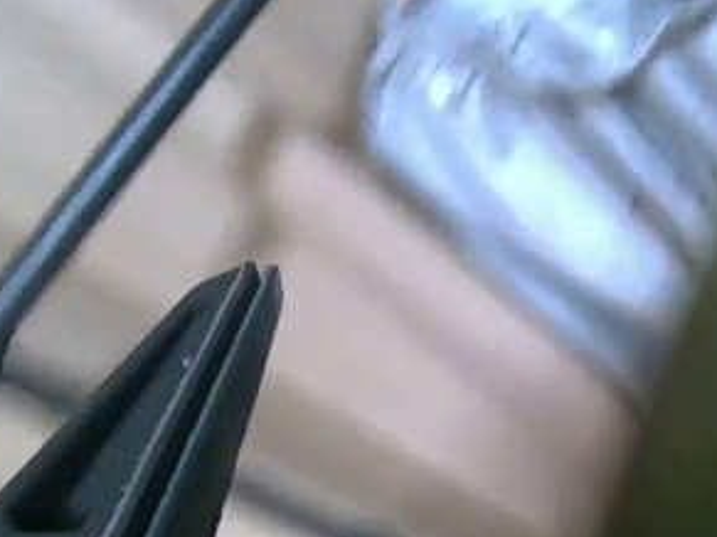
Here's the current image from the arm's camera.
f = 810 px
Operator: how far the spot at pixel [649, 119] from the spot at pixel [245, 176]
In inches, please. Tell me briefly.
Robot: Estimated: 12.0 inches.
Operator: how far the spot at pixel [580, 368] from the spot at pixel [476, 501]
In inches, please. Tell me briefly.
Robot: Estimated: 8.9 inches.
Operator: how far the spot at pixel [144, 35] from the spot at pixel [521, 513]
In inches, please. Tell me briefly.
Robot: Estimated: 26.5 inches.
Operator: The spot at pixel [575, 358] is how far from the camera (inches)? Tell me briefly.
Robot: Approximately 31.1 inches.
Operator: Looking at this photo, what's the depth of the spot at pixel [521, 513] (inches)? Tell me briefly.
Robot: Approximately 37.1 inches.
Operator: Of the spot at pixel [144, 35] and the spot at pixel [580, 368], which is a longer way from the camera? Answer in a sentence.
Robot: It would be the spot at pixel [580, 368].
